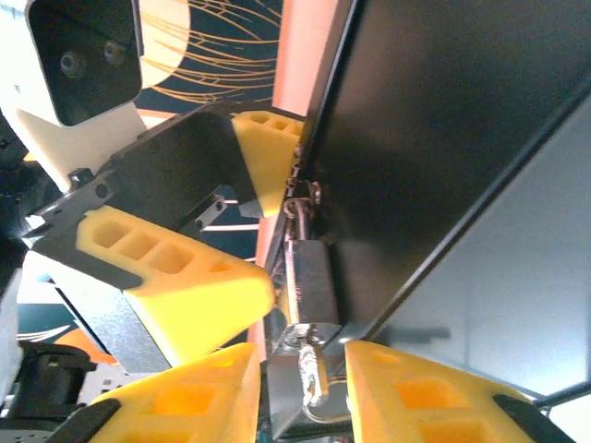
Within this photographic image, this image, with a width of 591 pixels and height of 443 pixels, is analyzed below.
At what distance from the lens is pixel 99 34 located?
0.129 metres

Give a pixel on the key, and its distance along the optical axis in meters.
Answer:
(309, 374), 0.104 meters

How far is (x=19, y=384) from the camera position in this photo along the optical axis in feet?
1.254

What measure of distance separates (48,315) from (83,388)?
1.267ft

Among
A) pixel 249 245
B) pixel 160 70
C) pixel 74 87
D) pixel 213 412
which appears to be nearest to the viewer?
pixel 213 412

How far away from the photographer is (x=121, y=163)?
151mm

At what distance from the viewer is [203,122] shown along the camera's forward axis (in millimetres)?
187

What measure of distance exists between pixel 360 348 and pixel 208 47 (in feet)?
2.270

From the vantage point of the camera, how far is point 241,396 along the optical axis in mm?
69

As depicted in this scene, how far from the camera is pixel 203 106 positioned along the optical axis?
0.190 m

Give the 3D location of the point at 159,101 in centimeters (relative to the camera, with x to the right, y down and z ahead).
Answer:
(-24.8, -22.7, 66.2)

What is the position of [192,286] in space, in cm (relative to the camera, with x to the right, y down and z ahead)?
(-2.9, 1.7, 10.1)

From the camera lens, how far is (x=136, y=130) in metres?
0.176

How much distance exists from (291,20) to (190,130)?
58.9 cm

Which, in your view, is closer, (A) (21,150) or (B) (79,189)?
(B) (79,189)

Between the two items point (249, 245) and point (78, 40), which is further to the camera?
point (249, 245)

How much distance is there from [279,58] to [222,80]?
0.377 feet

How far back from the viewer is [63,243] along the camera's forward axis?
0.110 meters
